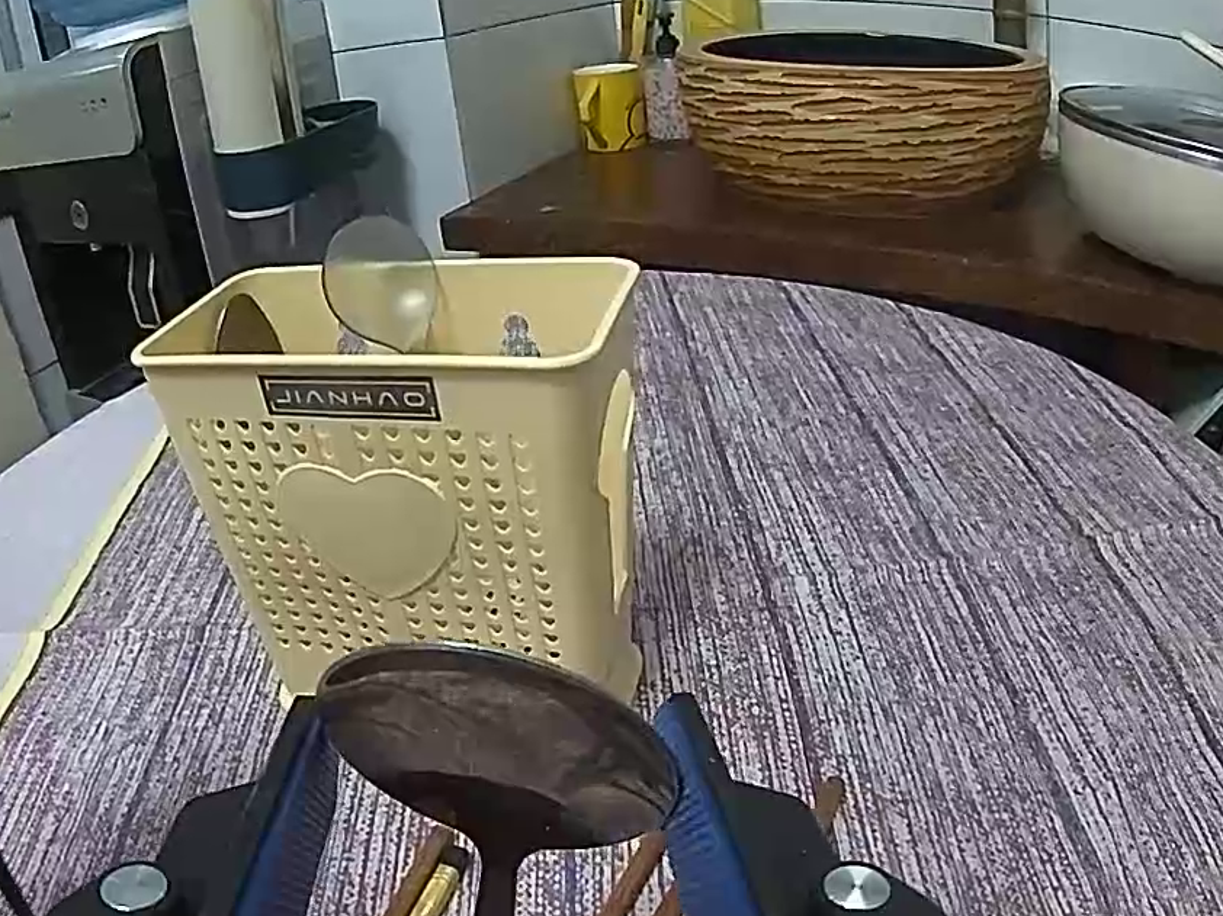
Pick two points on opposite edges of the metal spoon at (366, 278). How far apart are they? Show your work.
Actual span ~ 3.7 cm
Endpoints: (323, 270), (440, 293)
Span in pixels = sqrt((440 - 323)**2 + (293 - 270)**2) = 119 px
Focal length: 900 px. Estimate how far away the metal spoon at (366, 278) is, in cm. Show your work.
Distance = focal length * actual span / span in pixels = 900 * 3.7 / 119 = 28.0 cm
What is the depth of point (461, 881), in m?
0.26
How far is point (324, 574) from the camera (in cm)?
28.2
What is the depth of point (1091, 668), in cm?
28.2
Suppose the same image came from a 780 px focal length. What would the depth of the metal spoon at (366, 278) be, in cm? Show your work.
Distance = focal length * actual span / span in pixels = 780 * 3.7 / 119 = 24.3 cm
